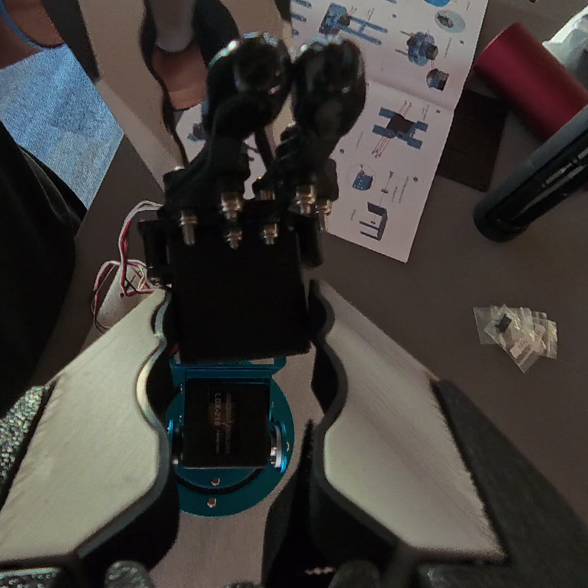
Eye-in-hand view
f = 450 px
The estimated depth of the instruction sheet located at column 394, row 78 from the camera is 57.2 cm.
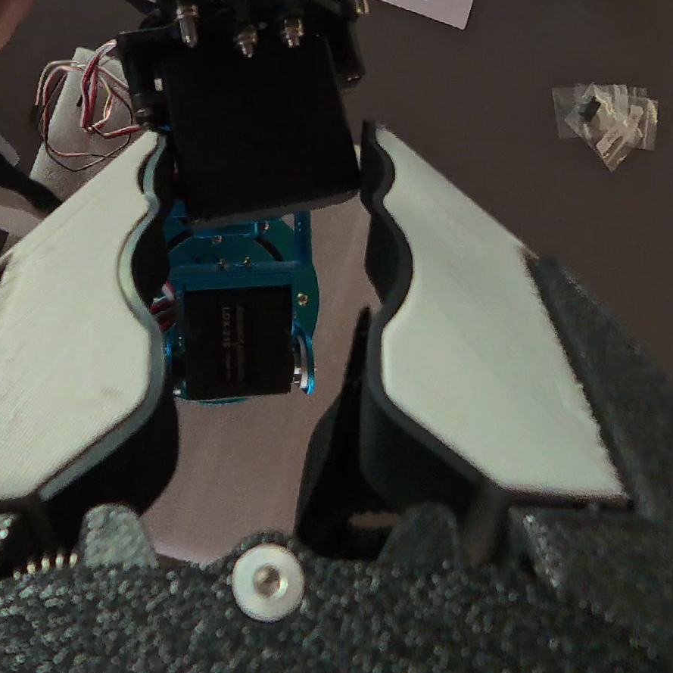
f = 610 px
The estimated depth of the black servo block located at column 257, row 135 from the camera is 12.8 cm.
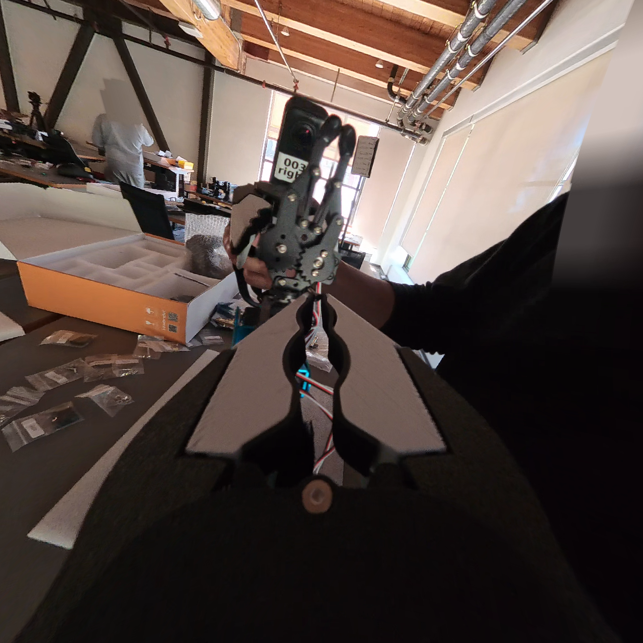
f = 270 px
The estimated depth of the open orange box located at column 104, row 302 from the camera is 47.6 cm.
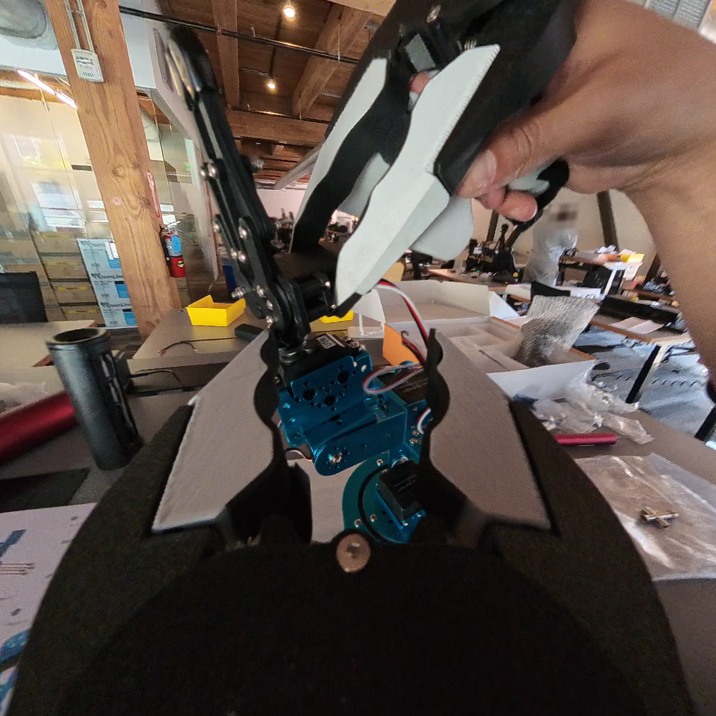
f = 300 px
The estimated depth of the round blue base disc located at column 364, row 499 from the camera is 28.6 cm.
